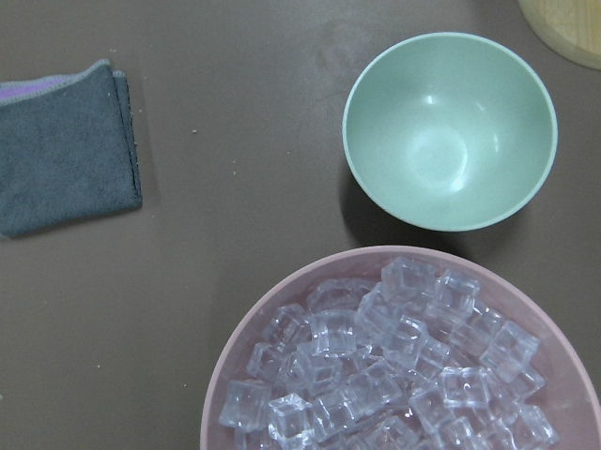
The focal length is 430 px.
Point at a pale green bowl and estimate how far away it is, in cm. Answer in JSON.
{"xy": [449, 121], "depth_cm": 32.5}
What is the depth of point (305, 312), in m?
0.258
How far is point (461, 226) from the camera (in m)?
0.271
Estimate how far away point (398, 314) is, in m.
0.243
